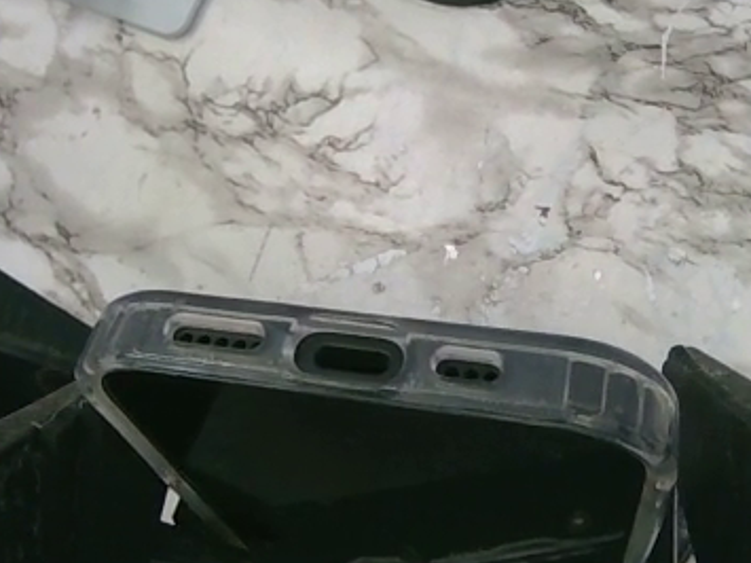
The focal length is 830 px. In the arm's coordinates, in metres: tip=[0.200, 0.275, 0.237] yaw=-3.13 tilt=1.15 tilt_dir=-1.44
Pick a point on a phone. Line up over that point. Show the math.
Phone: at (453, 489)
Where the gripper would land: (416, 370)
Error right in the picture ≈ 0.014 m
Error up in the picture ≈ -0.021 m
Picture right, in the arm's axes = (cos(yaw), sin(yaw)) = (cos(-3.13), sin(-3.13)) = (-1.000, -0.012)
Picture up, in the arm's axes = (-sin(yaw), cos(yaw)) = (0.012, -1.000)
Move = error right * picture right + error up * picture up = 0.014 * (-1.000, -0.012) + (-0.021) * (0.012, -1.000) = (-0.014, 0.021) m
Target = tip + move = (0.200, 0.275) + (-0.014, 0.021) = (0.186, 0.296) m
Distance to move = sqrt((-0.014)^2 + 0.021^2) = 0.025 m
Already lined up (within 0.02 m)? 0.025 >= 0.02, so no
